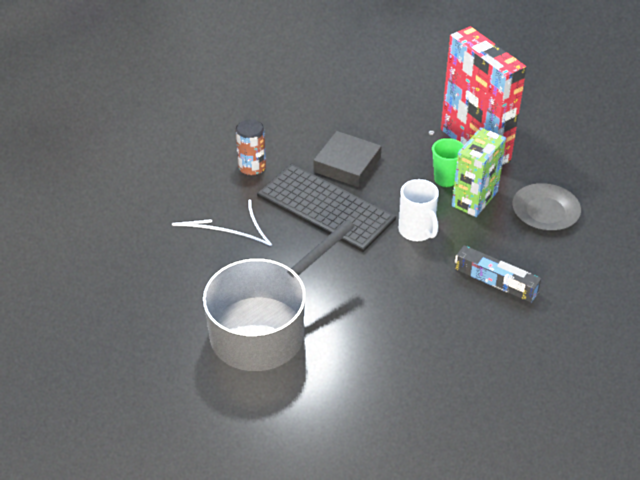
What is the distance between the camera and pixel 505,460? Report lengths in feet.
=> 6.4ft
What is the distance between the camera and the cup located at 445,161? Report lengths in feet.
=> 7.9ft
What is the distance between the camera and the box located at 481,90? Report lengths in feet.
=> 7.9ft
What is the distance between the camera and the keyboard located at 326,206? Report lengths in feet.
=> 7.8ft
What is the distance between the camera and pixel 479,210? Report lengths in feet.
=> 7.8ft
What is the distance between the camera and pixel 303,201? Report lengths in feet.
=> 7.9ft
